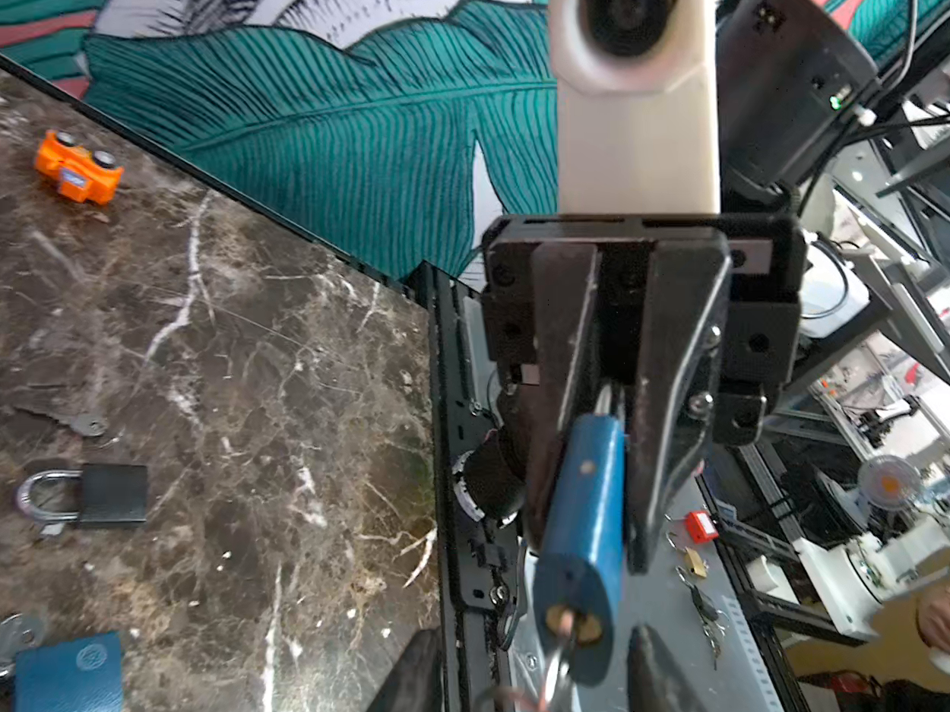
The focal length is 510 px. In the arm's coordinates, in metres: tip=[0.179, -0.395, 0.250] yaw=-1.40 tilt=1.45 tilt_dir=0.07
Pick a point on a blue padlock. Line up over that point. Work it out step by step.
Blue padlock: pixel (585, 504)
Where the gripper would land: (525, 655)
Error right in the image ~ -0.003 m
Error up in the image ~ 0.016 m
Image right, in the arm's axes = (cos(yaw), sin(yaw)) = (cos(-1.40), sin(-1.40)) = (0.170, -0.985)
Image up, in the arm's axes = (-sin(yaw), cos(yaw)) = (0.985, 0.170)
Move = error right * image right + error up * image up = -0.003 * (0.170, -0.985) + 0.016 * (0.985, 0.170) = (0.015, 0.006) m
New position = tip + move = (0.179, -0.395) + (0.015, 0.006) = (0.194, -0.389) m
Length of the move = sqrt(0.015**2 + 0.006**2) = 0.016 m
Already lined up (within 0.02 m)? 0.016 < 0.02, so yes
